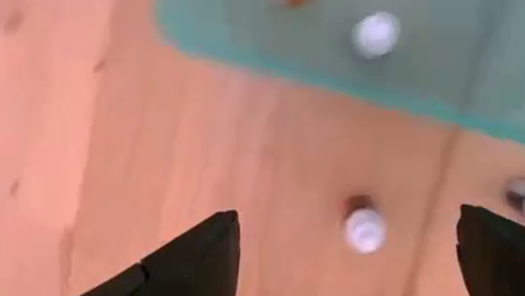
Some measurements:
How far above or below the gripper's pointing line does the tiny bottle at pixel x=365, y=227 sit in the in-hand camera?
down: 63 mm
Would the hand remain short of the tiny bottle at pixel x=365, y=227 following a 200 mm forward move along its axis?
nope
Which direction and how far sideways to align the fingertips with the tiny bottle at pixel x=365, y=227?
right: 20 mm
